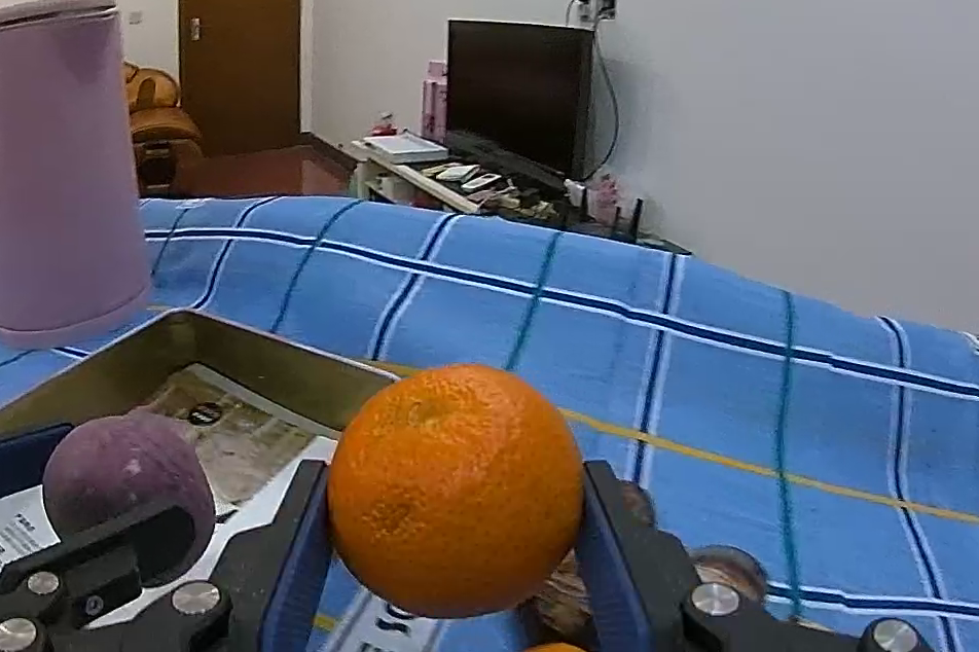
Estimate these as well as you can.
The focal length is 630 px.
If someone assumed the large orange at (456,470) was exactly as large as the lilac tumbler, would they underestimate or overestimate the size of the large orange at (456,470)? overestimate
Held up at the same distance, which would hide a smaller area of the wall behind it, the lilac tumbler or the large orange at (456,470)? the large orange
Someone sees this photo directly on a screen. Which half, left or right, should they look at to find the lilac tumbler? left
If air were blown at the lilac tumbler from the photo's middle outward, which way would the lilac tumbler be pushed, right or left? left
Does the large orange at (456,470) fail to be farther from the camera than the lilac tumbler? yes
